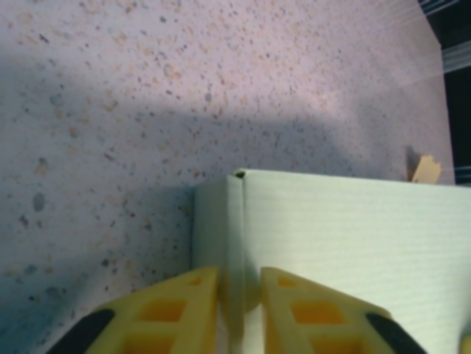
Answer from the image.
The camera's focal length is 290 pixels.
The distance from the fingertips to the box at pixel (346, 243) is 5 cm.
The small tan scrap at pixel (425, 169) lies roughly 37 cm from the fingertips.
